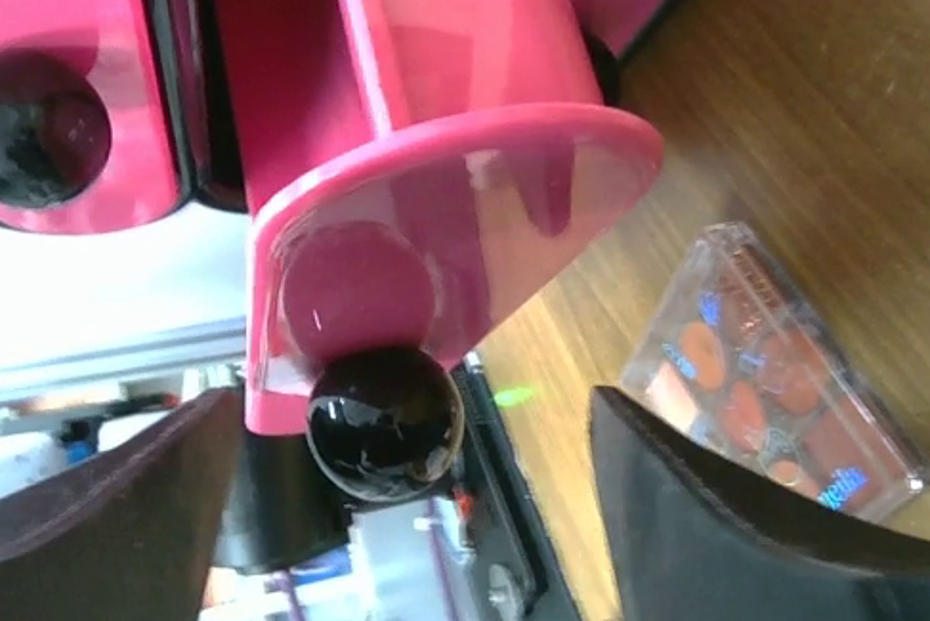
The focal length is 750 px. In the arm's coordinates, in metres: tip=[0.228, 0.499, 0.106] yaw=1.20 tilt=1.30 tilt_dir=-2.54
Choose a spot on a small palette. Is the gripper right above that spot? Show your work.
Small palette: at (738, 367)
Where the gripper would land: (746, 354)
Offset right in the picture ≈ -0.002 m
Offset up in the picture ≈ -0.005 m
Picture right, in the arm's axes = (cos(yaw), sin(yaw)) = (cos(1.20), sin(1.20)) = (0.362, 0.932)
Picture up, in the arm's axes = (-sin(yaw), cos(yaw)) = (-0.932, 0.362)
Move = offset right * picture right + offset up * picture up = -0.002 * (0.362, 0.932) + (-0.005) * (-0.932, 0.362) = (0.004, -0.004) m
Goal = tip + move = (0.228, 0.499) + (0.004, -0.004) = (0.232, 0.495) m
Length of the move = sqrt(0.004^2 + (-0.004)^2) = 0.006 m
Lined up (within 0.02 m)? 0.006 < 0.02, so yes
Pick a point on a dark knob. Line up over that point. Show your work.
Dark knob: at (386, 411)
Where the gripper would land: (746, 354)
Offset right in the picture ≈ 0.013 m, after correcting for the viewing angle (in raw pixels, the point is left of the landing spot)
Offset up in the picture ≈ 0.005 m, after correcting for the viewing angle (in raw pixels, the point is below the landing spot)
Picture right, in the arm's axes = (cos(yaw), sin(yaw)) = (cos(1.20), sin(1.20)) = (0.362, 0.932)
Picture up, in the arm's axes = (-sin(yaw), cos(yaw)) = (-0.932, 0.362)
Move = offset right * picture right + offset up * picture up = 0.013 * (0.362, 0.932) + 0.005 * (-0.932, 0.362) = (0.000, 0.014) m
Goal = tip + move = (0.228, 0.499) + (0.000, 0.014) = (0.228, 0.513) m
Length of the move = sqrt(0.000^2 + 0.014^2) = 0.014 m
Already lined up (within 0.02 m)? 0.014 < 0.02, so yes
